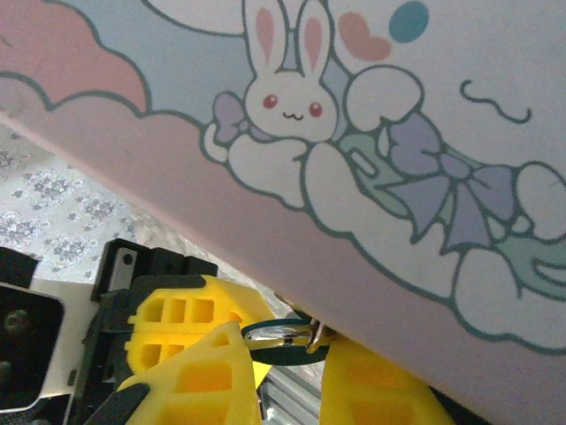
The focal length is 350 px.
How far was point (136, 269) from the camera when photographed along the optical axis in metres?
0.214

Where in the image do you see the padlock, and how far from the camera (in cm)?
(285, 342), 8.2 cm

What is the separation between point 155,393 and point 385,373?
1.67 inches

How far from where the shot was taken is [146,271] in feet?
0.709

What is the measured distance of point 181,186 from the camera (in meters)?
0.058

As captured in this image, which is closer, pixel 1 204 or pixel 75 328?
pixel 75 328

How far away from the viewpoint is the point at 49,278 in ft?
1.933

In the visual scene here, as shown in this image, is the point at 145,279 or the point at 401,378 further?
the point at 145,279

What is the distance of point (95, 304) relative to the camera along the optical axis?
0.636 feet

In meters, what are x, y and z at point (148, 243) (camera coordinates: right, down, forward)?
(-0.234, 0.055, 0.591)

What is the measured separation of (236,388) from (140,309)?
4.47 inches

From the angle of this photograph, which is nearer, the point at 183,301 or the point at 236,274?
the point at 183,301

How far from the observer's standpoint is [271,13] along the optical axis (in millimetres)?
57

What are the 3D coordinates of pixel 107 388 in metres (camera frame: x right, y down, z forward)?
(-0.090, 0.089, 0.173)

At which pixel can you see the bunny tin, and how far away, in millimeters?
[371, 142], 55 millimeters

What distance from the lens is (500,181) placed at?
52mm

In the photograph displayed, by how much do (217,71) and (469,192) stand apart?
0.045 metres

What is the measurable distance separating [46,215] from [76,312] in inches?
19.23

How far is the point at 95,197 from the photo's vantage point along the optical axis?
0.623m
